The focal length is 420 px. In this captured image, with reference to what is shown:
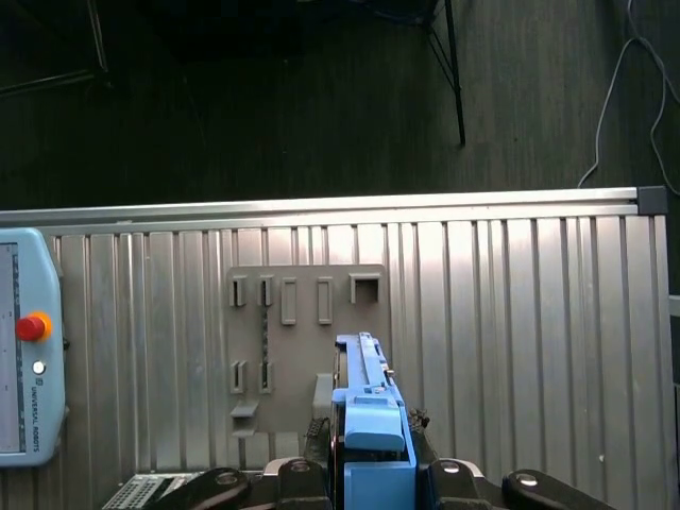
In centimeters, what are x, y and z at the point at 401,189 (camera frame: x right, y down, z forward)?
(19.8, -22.7, 136.8)

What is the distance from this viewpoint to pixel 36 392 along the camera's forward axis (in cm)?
51.1

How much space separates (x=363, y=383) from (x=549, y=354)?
0.473 metres

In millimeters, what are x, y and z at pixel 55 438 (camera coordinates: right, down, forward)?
(-352, 221, 515)

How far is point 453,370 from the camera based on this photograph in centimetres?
55.3

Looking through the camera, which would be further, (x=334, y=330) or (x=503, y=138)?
(x=503, y=138)

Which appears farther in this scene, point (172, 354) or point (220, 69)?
point (220, 69)

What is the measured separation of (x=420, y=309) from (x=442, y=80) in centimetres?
107.2

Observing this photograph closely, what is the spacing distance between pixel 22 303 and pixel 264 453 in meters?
0.355

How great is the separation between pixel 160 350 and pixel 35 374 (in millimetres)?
145

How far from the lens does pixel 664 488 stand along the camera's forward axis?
552mm

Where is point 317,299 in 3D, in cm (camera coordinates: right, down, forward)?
(-3.0, 5.1, 54.3)

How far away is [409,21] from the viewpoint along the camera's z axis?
132.6 centimetres

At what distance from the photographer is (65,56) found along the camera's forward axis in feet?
4.264

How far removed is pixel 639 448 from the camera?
55.2 centimetres

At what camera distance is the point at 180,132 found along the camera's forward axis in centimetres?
138.7

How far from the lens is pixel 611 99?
1372 mm

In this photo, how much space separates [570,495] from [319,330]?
45.4 cm

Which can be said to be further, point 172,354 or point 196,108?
point 196,108

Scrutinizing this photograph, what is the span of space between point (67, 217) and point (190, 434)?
1.087 ft

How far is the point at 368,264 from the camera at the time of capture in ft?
1.821
